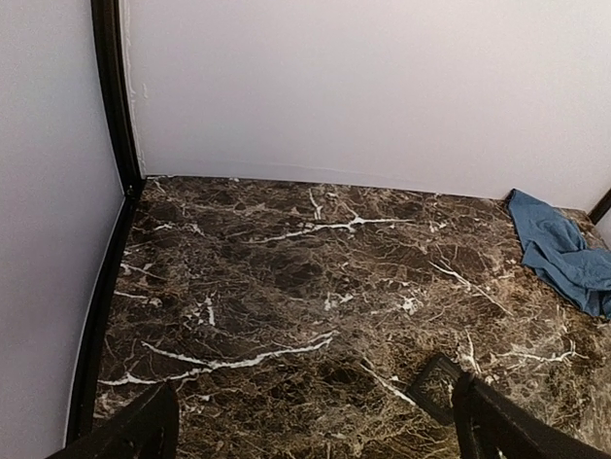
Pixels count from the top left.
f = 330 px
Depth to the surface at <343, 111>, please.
49.4cm

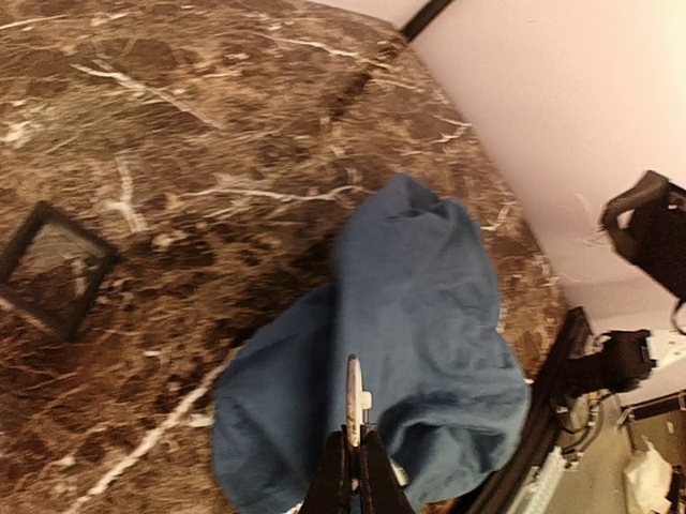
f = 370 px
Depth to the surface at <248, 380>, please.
21.2cm

